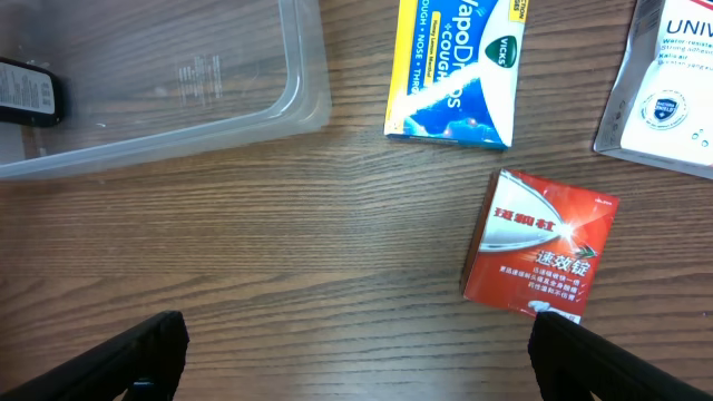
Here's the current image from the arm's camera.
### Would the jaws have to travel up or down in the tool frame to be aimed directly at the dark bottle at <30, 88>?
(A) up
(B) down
A

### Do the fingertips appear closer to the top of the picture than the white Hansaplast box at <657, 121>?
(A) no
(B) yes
A

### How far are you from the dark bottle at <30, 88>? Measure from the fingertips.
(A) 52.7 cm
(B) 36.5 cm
B

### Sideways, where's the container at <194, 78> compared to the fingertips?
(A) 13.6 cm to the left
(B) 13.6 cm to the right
A

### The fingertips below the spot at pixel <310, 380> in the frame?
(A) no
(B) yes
A

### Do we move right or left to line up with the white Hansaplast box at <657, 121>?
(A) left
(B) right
B

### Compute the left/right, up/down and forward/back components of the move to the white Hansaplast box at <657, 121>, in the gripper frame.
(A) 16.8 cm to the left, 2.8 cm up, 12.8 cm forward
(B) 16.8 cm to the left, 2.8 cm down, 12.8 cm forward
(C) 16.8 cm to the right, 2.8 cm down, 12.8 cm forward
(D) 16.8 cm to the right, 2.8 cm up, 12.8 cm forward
D

